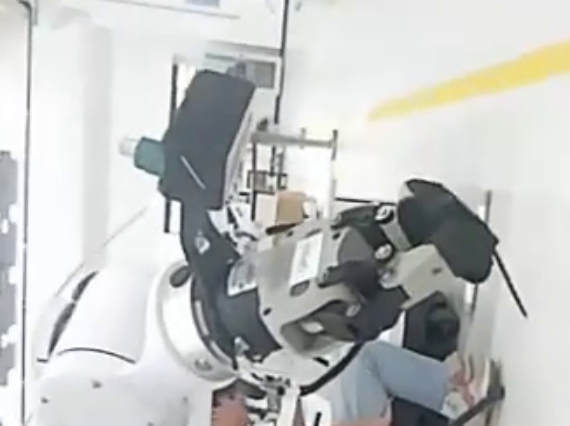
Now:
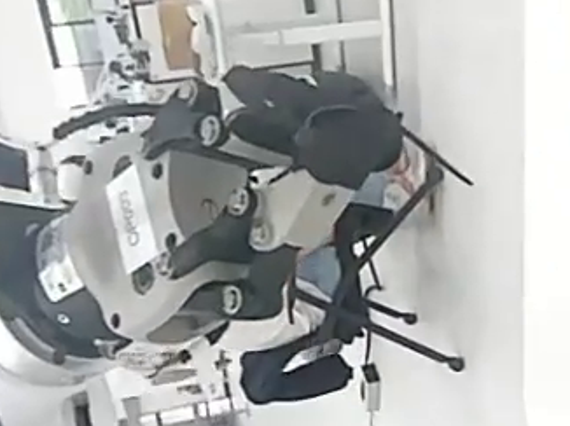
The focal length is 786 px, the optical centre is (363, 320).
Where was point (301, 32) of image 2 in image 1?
hidden
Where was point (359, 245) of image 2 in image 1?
out of view
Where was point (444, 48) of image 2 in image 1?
[521, 281]
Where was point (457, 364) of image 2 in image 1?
out of view
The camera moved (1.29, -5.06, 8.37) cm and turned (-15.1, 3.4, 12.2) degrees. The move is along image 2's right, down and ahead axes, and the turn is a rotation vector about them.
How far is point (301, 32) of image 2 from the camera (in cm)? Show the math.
In image 1: hidden, so can't triangulate
Depth by eye ≈ 262.2 cm
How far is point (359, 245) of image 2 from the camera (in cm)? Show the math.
In image 1: out of view, so can't triangulate
Depth by eye ≈ 265.6 cm
